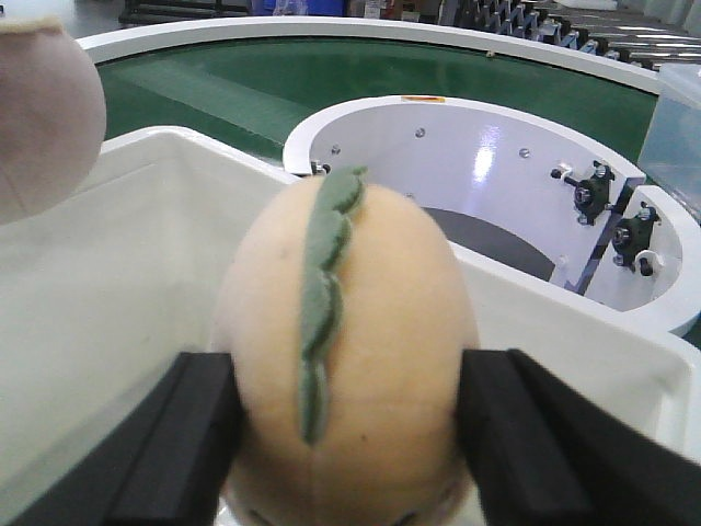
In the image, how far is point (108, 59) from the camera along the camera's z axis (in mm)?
1158

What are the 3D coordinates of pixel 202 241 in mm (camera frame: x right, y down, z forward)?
(-117, -5, 430)

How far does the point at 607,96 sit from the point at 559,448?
1.41m

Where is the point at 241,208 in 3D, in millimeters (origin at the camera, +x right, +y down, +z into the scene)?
(-78, -29, 391)

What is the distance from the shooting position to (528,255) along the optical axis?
103.7 cm

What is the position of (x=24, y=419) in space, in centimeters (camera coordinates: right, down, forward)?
(-22.7, 11.9, 38.1)

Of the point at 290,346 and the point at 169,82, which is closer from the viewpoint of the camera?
the point at 290,346

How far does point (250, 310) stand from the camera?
0.10 meters

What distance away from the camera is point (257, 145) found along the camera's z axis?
92.0 centimetres

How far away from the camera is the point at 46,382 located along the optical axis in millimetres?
386

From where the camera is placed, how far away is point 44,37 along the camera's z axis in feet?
0.61

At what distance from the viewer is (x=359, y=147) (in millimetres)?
989

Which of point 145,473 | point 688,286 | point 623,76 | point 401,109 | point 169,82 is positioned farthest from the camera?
point 623,76

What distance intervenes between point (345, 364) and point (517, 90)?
132.1 cm

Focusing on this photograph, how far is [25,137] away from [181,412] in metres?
0.15

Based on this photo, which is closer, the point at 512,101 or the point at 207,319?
the point at 207,319

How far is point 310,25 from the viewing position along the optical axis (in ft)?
4.92

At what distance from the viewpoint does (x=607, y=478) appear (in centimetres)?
7.2

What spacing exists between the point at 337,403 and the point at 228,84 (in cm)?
114.9

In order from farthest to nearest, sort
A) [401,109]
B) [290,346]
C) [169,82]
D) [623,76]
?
1. [623,76]
2. [169,82]
3. [401,109]
4. [290,346]

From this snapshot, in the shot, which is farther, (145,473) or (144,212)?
(144,212)

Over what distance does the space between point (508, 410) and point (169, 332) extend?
1.426 ft

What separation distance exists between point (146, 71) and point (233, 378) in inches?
47.05
